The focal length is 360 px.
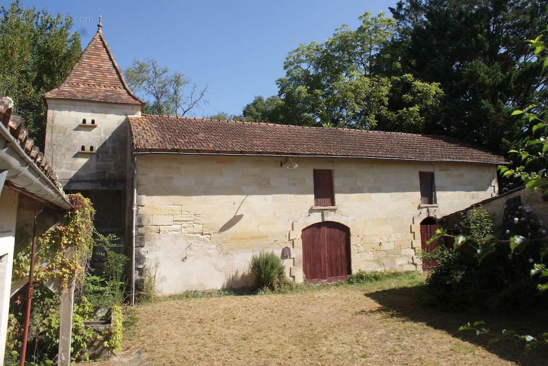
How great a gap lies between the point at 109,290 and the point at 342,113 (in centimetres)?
1662

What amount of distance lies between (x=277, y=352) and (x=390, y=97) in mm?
18100

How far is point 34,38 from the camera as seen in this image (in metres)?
20.5

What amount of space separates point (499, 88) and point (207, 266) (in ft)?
50.0

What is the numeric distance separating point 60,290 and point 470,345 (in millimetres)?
6448

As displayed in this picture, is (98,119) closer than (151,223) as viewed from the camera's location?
No

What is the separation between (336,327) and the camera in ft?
23.9

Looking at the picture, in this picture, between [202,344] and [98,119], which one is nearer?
[202,344]

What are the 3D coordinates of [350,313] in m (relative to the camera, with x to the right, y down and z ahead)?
(1.72, 2.95, 8.20)

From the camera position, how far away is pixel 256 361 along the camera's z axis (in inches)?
228

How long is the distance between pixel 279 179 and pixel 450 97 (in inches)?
482

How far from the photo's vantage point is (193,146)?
10.2 m

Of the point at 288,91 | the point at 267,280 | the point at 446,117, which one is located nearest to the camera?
the point at 267,280

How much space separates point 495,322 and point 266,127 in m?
9.21

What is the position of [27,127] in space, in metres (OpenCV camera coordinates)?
(-12.47, -2.82, 18.36)

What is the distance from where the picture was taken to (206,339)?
681 cm

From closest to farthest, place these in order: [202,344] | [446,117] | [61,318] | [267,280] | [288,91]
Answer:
[61,318], [202,344], [267,280], [446,117], [288,91]

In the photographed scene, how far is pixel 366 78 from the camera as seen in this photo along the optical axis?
20734mm

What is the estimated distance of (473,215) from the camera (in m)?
9.24

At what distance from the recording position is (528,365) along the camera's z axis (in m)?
5.27

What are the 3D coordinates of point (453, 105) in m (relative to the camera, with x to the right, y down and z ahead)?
(8.81, -3.81, 17.81)

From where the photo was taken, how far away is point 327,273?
37.9 feet

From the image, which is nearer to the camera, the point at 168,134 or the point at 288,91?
the point at 168,134
